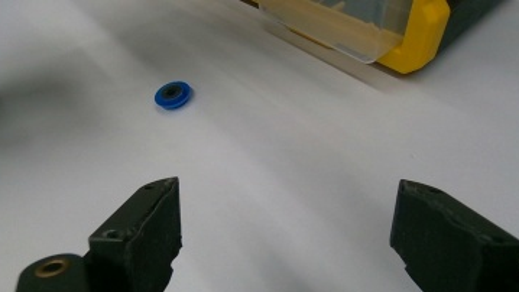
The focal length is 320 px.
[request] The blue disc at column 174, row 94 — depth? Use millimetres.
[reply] The depth is 251 mm.
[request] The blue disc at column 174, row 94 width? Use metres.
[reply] Around 0.028 m, I'd say.
